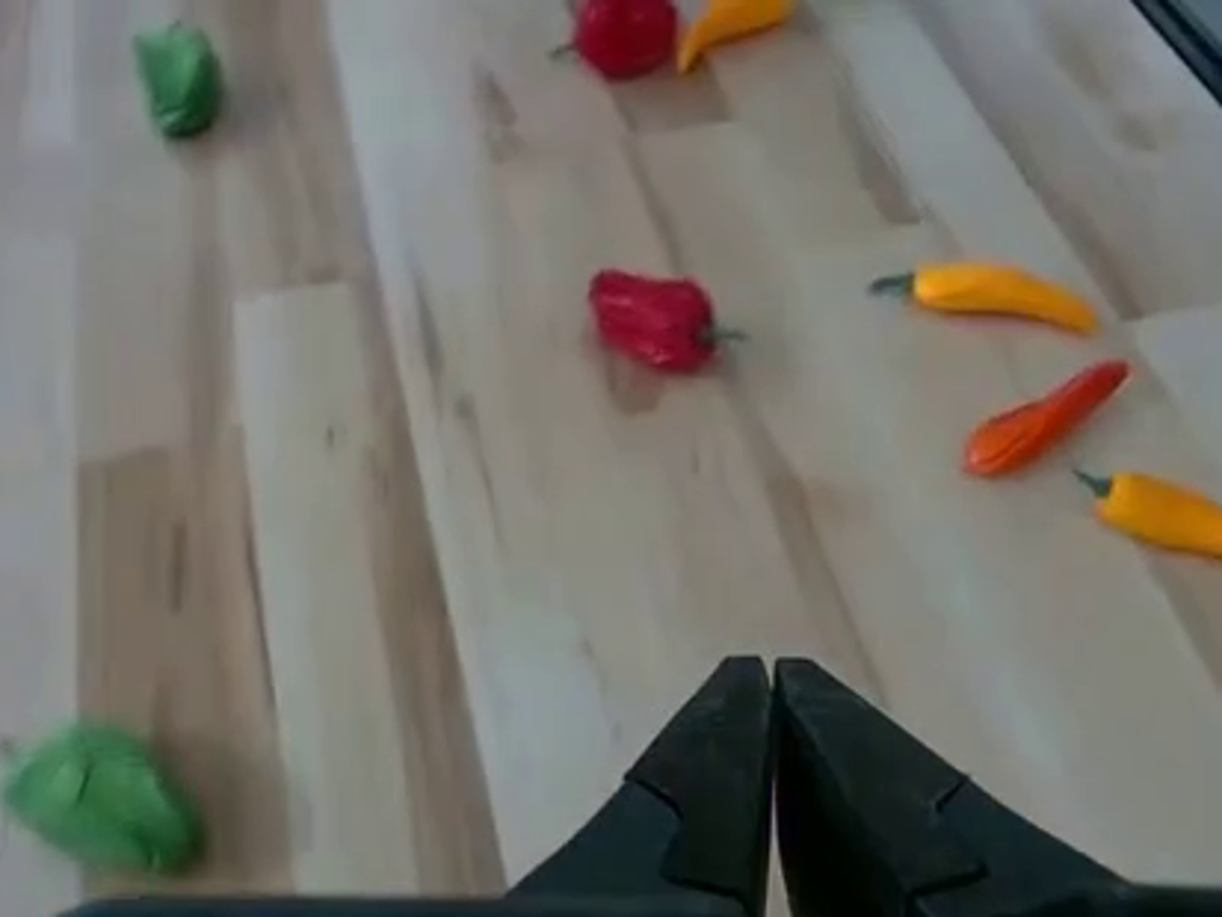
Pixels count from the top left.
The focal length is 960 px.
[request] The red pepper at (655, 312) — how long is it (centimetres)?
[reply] 4.3
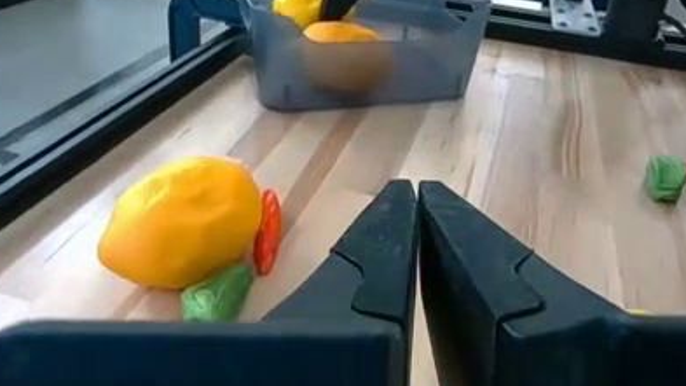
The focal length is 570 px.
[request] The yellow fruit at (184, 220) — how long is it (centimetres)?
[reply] 7.5
